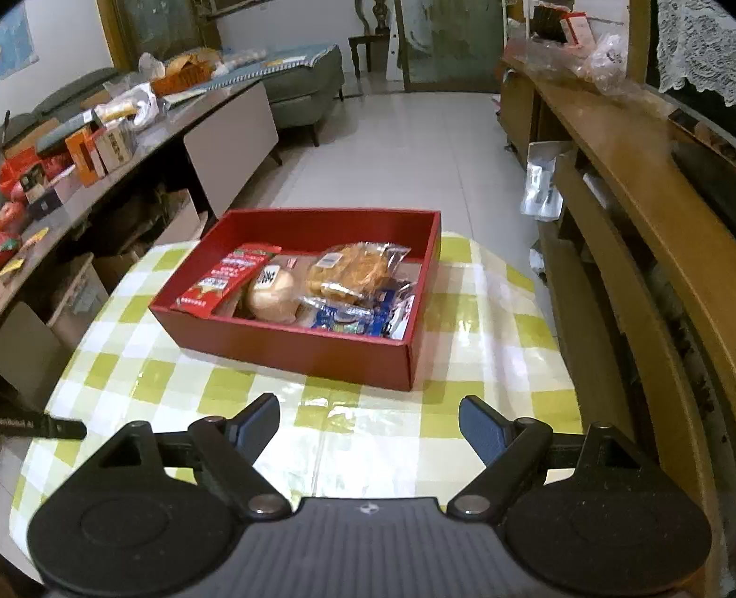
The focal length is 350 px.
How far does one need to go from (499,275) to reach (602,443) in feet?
1.209

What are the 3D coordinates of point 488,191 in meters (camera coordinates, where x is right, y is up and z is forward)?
(0.378, 0.342, 1.025)

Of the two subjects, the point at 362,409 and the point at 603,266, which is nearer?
the point at 362,409

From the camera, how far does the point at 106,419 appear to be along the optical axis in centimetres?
30.9

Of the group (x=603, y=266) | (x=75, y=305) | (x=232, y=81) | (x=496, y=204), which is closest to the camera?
(x=603, y=266)

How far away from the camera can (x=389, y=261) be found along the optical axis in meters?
0.338

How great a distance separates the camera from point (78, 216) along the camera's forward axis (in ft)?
1.431

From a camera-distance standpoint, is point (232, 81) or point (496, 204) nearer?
point (496, 204)

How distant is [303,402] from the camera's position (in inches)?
11.97

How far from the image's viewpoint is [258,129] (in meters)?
1.105

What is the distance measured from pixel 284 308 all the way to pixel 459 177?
0.941 meters

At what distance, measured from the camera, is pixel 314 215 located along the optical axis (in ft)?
1.346

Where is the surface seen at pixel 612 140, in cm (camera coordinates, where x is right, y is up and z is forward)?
(35.2, 23.7, 37.9)

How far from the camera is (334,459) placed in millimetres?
263

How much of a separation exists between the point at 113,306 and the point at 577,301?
2.495 ft

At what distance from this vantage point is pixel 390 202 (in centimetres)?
103.4

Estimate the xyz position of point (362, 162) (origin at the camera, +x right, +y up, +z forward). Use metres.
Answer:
(-0.021, 0.521, 1.267)

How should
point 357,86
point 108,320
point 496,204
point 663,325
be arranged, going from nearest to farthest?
point 663,325
point 108,320
point 496,204
point 357,86

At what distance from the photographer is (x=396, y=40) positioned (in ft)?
6.968

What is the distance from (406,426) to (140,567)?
0.261 metres

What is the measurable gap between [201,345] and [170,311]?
53mm

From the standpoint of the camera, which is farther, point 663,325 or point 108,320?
point 108,320

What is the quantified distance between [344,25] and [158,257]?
3306 mm
